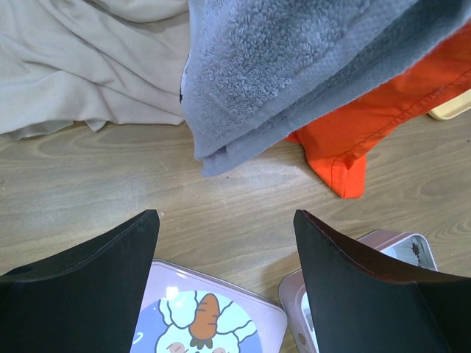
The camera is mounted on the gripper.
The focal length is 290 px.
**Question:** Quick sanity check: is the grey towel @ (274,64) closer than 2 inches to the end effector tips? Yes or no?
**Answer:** no

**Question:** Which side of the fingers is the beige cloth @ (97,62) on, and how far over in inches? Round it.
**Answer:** left: 5 inches

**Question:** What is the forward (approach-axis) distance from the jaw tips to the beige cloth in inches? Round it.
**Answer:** approx. 8 inches

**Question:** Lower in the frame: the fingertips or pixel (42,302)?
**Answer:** pixel (42,302)

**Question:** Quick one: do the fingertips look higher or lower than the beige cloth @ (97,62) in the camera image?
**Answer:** lower

